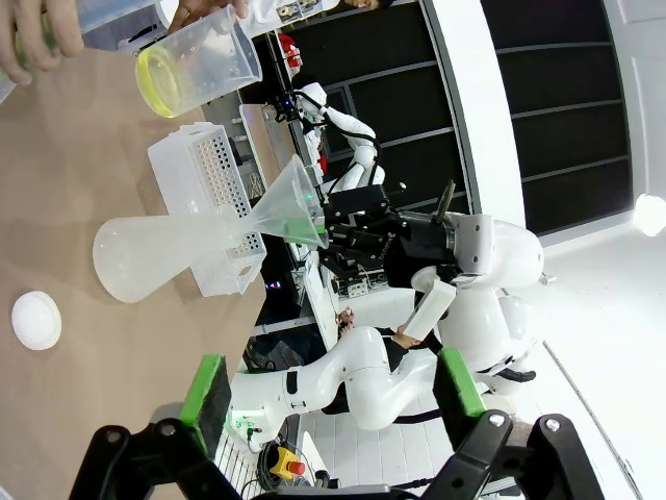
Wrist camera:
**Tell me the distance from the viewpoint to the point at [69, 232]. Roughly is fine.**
The camera sees the point at [69, 232] at a depth of 33 centimetres.

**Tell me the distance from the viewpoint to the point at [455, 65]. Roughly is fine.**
The camera sees the point at [455, 65] at a depth of 370 centimetres.

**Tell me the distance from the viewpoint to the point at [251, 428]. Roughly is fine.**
The camera sees the point at [251, 428] at a depth of 84 centimetres.

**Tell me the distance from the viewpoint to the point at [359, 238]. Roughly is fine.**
The camera sees the point at [359, 238] at a depth of 40 centimetres.

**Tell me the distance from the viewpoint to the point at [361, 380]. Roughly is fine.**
The camera sees the point at [361, 380] at a depth of 77 centimetres.

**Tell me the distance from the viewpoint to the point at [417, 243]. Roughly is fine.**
The camera sees the point at [417, 243] at a depth of 39 centimetres.

